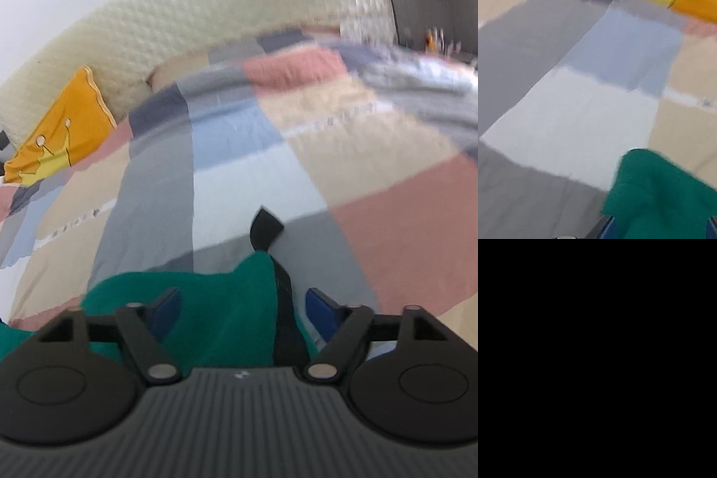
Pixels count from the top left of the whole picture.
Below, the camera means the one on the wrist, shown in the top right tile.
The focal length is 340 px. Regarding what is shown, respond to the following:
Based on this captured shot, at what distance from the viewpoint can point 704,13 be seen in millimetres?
814

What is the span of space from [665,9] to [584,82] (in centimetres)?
39.5

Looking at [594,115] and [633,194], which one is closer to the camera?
[633,194]

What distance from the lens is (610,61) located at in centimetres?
52.7

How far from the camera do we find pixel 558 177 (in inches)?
12.79

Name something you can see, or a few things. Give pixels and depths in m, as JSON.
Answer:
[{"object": "patchwork bedspread", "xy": [527, 96], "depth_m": 0.420}]

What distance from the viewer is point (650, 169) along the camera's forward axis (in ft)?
0.74

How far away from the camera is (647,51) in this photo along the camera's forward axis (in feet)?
1.88

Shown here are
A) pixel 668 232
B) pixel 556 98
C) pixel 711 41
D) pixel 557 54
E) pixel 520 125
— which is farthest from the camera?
pixel 711 41

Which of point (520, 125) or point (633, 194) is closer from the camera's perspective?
point (633, 194)

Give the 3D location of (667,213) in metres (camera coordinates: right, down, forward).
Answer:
(0.043, 0.059, 0.203)

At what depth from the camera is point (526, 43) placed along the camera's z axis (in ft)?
1.74

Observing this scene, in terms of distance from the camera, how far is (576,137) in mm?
375

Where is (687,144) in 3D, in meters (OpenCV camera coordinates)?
(0.108, 0.030, 0.398)

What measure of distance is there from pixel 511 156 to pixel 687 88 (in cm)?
29.5

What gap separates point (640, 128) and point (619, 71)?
132 mm

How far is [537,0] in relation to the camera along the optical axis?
2.199 feet

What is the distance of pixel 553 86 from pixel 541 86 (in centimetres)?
1.5
